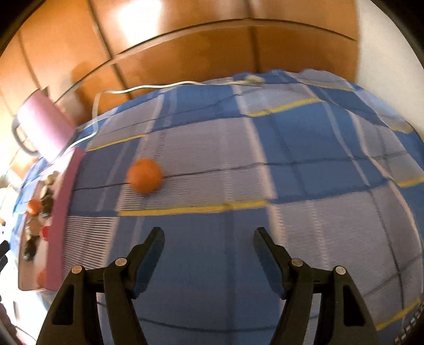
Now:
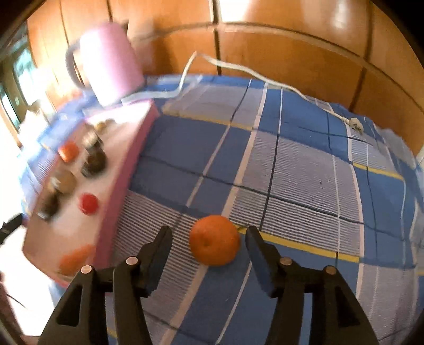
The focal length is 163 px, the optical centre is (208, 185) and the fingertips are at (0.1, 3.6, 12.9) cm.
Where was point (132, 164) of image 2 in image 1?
[68, 197]
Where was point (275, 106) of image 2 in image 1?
[167, 105]
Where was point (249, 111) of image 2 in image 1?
[145, 120]
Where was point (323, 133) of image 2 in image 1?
[212, 105]
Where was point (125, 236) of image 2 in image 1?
[70, 248]
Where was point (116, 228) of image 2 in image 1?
[63, 243]
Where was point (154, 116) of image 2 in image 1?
[80, 157]
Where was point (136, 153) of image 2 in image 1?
[69, 189]
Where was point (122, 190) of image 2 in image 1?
[62, 216]
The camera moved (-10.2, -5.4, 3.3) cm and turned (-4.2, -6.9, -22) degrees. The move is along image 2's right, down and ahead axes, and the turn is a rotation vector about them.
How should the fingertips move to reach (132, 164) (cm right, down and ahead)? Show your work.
Same point in image 1: (68, 197)
Lens distortion: too large to triangulate
Depth by eye ≈ 18.7 cm
Right of the camera ≈ -9.4 cm
Down from the camera ≈ -2.6 cm
Offset = (right, down, depth) − fingertips = (-9.4, -2.6, 18.7) − (0.1, 3.6, 12.9) = (-9.5, -6.2, 5.8) cm
Would closing now pinch that exact spot? no
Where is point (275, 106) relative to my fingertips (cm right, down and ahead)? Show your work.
Same point in image 1: (167, 105)
Lens distortion: too large to triangulate
Depth by eye ≈ 26.8 cm
Right of the camera ≈ 12.9 cm
Down from the camera ≈ -15.2 cm
Offset = (right, down, depth) − fingertips = (12.9, -15.2, 26.8) − (0.1, 3.6, 12.9) = (12.8, -18.8, 13.9) cm
Would closing now pinch that exact spot? no
